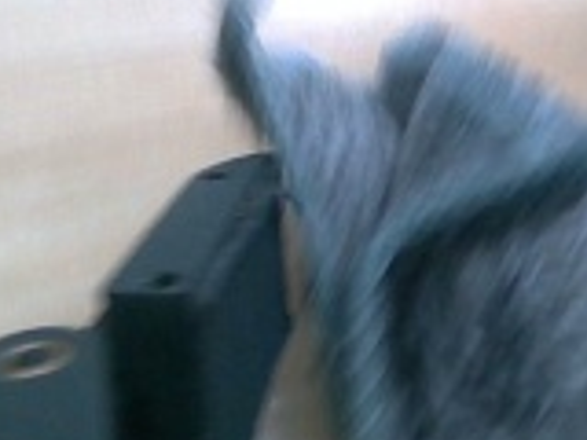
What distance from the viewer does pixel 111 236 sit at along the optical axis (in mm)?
185

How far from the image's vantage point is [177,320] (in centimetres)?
7.5

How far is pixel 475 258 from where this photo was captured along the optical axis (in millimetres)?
169

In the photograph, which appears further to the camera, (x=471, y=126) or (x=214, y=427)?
(x=471, y=126)

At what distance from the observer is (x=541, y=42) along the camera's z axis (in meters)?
0.23

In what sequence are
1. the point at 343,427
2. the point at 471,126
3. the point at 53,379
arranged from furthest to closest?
the point at 471,126 → the point at 343,427 → the point at 53,379

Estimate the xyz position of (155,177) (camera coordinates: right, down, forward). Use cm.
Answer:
(-3.1, -1.0, 19.5)

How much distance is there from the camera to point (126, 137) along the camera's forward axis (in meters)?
0.20

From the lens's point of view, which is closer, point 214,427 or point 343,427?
point 214,427

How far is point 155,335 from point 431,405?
90mm

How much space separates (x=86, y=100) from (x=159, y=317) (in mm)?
144

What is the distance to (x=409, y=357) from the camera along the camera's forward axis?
0.16 m

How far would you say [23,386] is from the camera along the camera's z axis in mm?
73

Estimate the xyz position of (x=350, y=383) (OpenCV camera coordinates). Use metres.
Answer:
(0.011, 0.030, 0.148)

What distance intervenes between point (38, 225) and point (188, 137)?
40 mm

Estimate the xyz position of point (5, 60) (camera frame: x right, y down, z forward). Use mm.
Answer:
(-70, -40, 216)

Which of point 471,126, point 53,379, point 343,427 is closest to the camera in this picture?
point 53,379

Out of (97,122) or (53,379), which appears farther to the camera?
(97,122)

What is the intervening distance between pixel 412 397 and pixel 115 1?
140 millimetres

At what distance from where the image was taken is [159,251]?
0.272 feet

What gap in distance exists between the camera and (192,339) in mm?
75

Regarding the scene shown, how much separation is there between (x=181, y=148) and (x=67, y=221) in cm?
3.1
